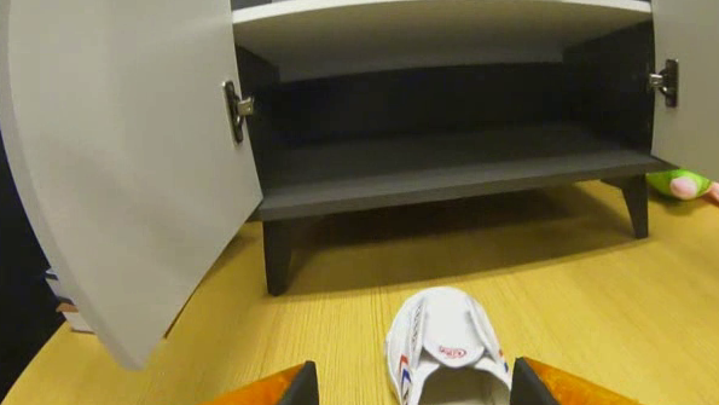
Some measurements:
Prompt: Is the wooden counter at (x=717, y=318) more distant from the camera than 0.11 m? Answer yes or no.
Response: yes

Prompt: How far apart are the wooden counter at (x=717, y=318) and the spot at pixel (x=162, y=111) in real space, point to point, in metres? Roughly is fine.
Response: 0.50 m

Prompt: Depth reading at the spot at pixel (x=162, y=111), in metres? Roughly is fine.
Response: 0.21 m

